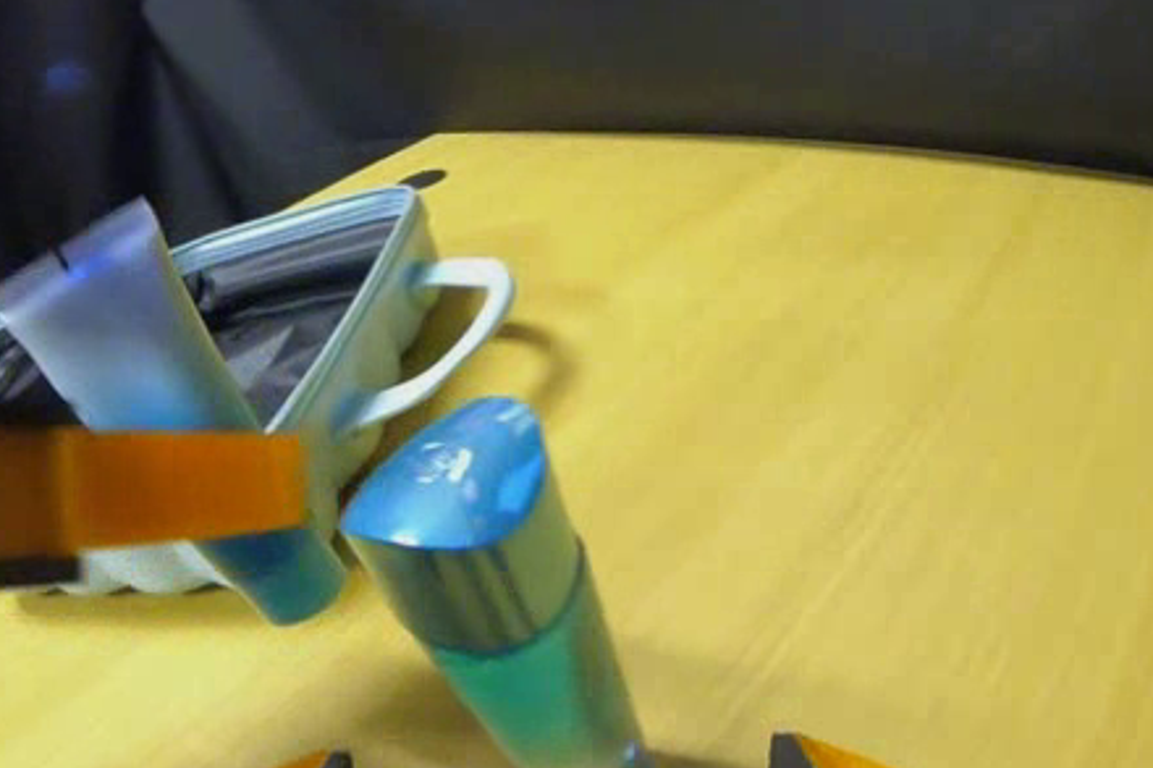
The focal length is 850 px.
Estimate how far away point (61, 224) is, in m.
1.047
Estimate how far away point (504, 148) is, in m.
0.832
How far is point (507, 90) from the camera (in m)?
0.792
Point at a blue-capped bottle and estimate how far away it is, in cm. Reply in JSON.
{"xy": [462, 530], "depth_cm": 13.8}
